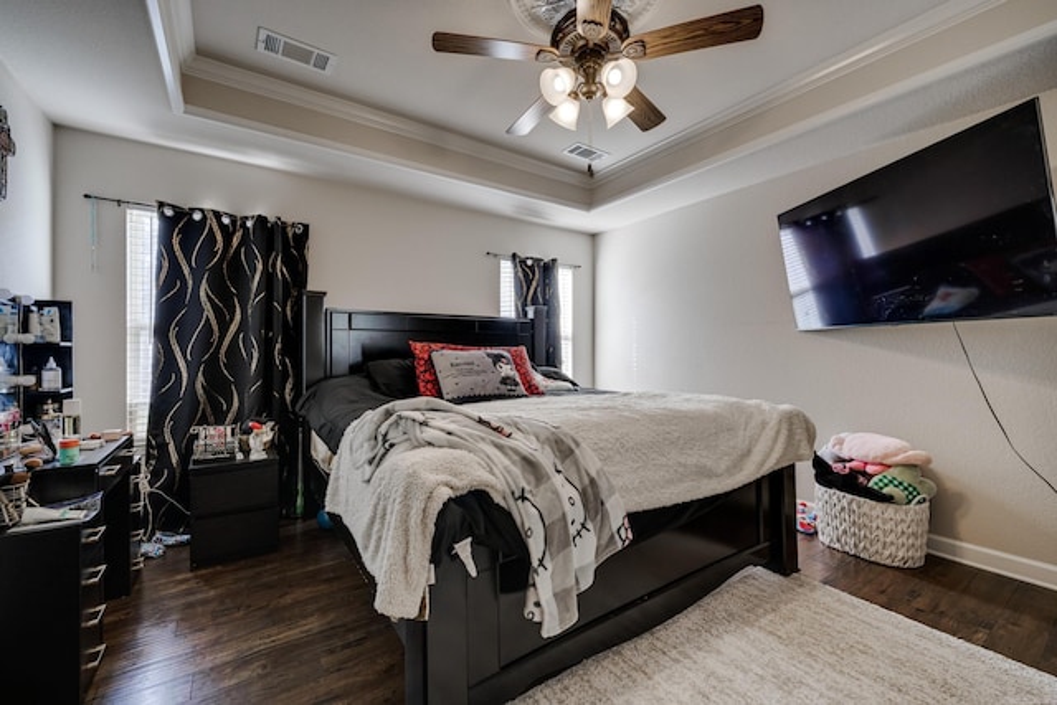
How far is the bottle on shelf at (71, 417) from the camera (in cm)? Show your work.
Edge pixels: (72, 398), (72, 436)
Actual size ≈ 17.0 cm
Size in the image = 436 − 398 = 38 px
Focal length ≈ 460 px
Distance = focal length × actual size ÷ size in the image = 460 × 17.0 ÷ 38 = 205.8 cm
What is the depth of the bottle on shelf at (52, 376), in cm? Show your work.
Edge pixels: (51, 356), (51, 391)
Actual size ≈ 15.5 cm
Size in the image = 391 − 356 = 35 px
Distance = focal length × actual size ÷ size in the image = 460 × 15.5 ÷ 35 = 203.7 cm
